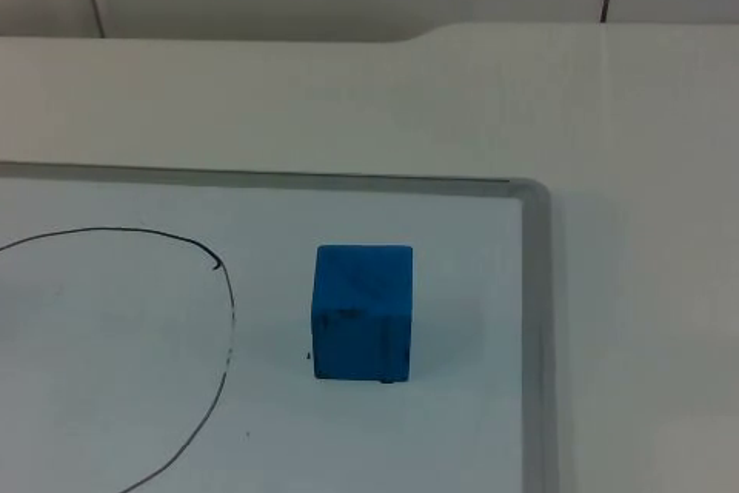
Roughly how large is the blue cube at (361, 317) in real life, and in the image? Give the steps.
Actual size ≈ 6.7 cm
Edges: (361, 245), (361, 379)
Size in pixels = 379 − 245 = 134 px
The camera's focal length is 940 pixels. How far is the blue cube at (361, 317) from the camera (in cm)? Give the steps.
Distance from the camera = focal length × actual size / size in pixels = 940 × 6.7 / 134 = 47.0 cm
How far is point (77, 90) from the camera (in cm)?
67.5
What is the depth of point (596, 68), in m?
0.65
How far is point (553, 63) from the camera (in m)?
0.65
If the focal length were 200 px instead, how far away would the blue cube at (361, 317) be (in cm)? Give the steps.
Distance from the camera = focal length × actual size / size in pixels = 200 × 6.7 / 134 = 10.0 cm
